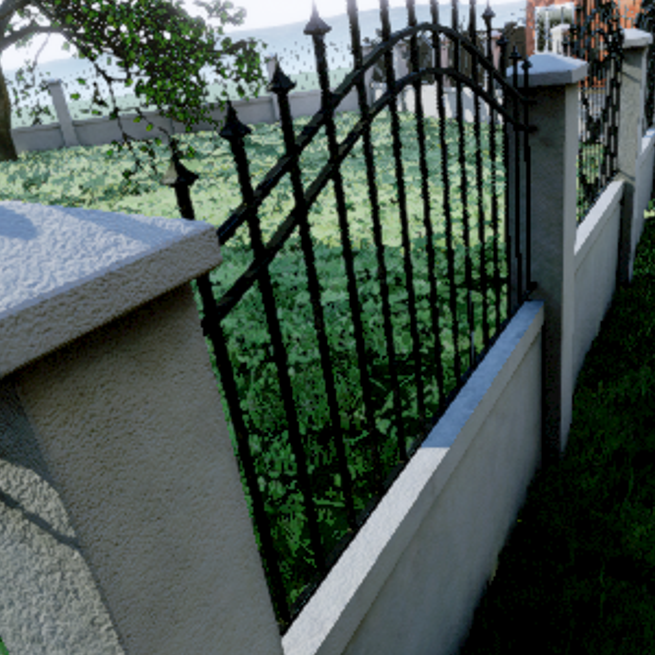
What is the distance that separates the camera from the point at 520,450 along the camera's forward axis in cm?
420

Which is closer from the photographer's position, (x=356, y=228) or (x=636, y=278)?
(x=636, y=278)

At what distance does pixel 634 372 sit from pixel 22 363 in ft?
18.5

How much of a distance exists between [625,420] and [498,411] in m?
1.96

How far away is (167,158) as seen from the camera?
70.7 ft

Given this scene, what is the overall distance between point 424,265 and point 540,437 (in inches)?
177

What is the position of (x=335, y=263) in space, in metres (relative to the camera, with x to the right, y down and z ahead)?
(0.14, -0.76, 9.07)

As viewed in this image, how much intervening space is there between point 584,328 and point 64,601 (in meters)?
5.51

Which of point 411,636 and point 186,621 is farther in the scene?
point 411,636

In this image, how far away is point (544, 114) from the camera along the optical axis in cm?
404

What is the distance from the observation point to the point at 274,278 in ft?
30.5

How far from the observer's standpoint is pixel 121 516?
116 cm

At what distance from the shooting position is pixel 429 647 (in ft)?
9.55

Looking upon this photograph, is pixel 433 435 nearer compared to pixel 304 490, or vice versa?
pixel 304 490

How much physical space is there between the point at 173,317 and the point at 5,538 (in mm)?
461

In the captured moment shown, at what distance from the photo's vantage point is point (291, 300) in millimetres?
7856

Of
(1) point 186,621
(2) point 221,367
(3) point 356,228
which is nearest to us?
(1) point 186,621

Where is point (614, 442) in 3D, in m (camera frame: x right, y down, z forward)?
(2.12, 0.85, 4.88)

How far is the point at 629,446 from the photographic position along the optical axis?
15.8 feet

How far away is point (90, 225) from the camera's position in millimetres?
1168

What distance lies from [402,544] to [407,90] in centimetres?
2478

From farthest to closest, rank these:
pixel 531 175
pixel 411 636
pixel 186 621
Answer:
pixel 531 175
pixel 411 636
pixel 186 621

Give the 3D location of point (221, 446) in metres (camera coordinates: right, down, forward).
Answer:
(-0.20, 0.24, 1.38)
